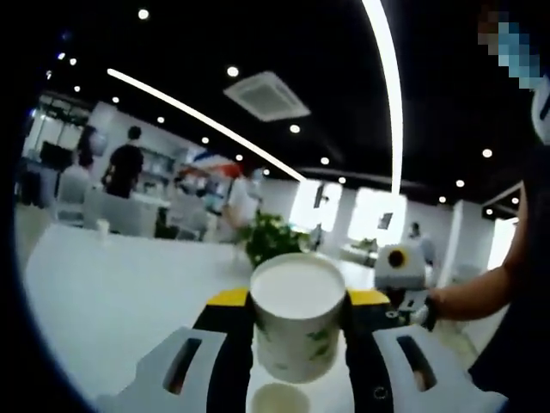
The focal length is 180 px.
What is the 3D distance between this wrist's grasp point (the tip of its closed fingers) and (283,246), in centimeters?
64.7

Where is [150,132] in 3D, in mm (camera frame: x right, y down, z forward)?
(-3791, -2091, 3413)

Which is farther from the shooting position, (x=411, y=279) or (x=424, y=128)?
(x=424, y=128)

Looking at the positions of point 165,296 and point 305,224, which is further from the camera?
point 305,224

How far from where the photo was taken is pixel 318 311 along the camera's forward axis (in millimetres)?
77

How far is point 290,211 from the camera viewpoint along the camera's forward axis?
631.6cm

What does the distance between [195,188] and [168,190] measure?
93.2 cm

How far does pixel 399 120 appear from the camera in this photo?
176.1 centimetres

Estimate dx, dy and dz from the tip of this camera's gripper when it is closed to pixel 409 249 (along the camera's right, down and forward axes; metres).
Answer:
(0.151, -0.001, 0.073)

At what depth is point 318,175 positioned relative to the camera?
606.7cm

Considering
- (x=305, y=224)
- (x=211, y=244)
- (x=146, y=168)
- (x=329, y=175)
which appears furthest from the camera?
(x=305, y=224)

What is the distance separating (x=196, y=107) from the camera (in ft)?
10.249

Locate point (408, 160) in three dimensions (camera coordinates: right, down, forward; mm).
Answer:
(2504, -1099, 3321)

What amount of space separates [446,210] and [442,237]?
0.852m

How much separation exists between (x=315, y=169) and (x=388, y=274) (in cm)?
542.2

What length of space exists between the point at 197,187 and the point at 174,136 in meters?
1.722

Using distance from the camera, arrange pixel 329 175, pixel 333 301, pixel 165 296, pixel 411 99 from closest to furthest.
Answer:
pixel 333 301 < pixel 165 296 < pixel 411 99 < pixel 329 175

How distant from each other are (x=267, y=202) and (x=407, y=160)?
512.6cm

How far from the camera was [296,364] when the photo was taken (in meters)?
0.084

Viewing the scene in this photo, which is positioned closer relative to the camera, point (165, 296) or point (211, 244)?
point (165, 296)

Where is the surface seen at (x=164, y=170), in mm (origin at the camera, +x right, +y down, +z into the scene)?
(-3484, -1084, 3964)

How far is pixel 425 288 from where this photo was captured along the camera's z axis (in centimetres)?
17.2

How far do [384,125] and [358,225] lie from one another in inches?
137.60

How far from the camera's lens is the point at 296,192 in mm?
6433

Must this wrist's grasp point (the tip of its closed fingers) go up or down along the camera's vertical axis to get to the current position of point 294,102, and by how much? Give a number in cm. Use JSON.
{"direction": "up", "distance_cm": 143.4}

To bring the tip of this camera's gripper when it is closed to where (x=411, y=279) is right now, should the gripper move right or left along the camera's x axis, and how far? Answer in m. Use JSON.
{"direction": "right", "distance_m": 0.146}

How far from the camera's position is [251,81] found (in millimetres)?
1746
